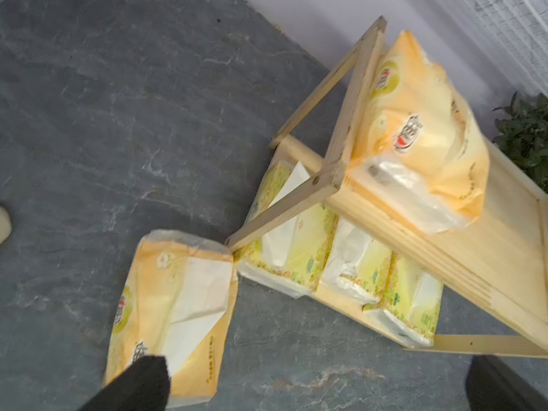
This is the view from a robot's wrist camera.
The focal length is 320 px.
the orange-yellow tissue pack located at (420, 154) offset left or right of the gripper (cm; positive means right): 7.3
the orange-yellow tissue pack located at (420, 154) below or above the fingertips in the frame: above
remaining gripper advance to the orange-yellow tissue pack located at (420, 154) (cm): 14.1
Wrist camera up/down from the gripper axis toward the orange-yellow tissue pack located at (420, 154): up
